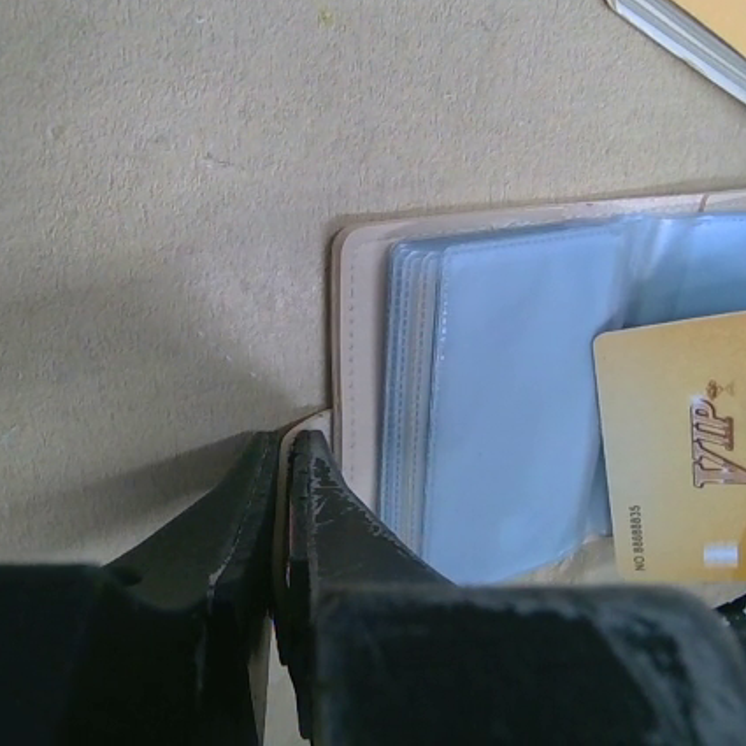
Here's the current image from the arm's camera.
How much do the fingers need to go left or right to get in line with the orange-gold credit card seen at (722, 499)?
Right by 112 millimeters.
